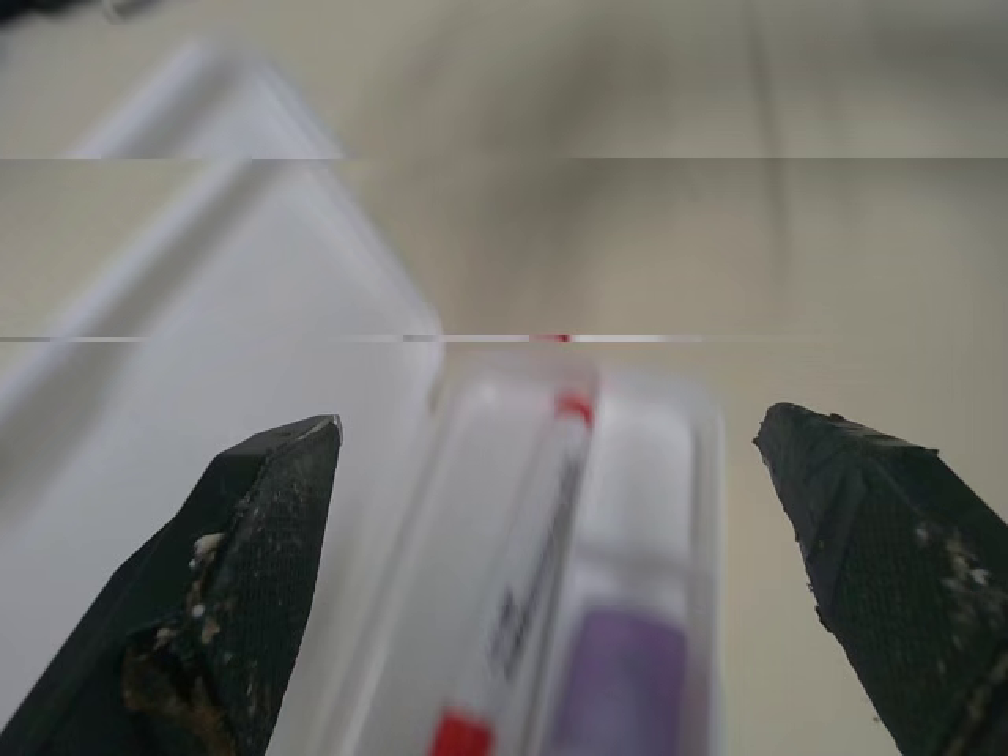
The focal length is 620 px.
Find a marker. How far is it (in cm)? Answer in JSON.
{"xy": [526, 563], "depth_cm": 17.9}
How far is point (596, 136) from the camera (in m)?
0.314
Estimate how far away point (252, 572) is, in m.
0.068
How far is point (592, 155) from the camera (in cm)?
30.4
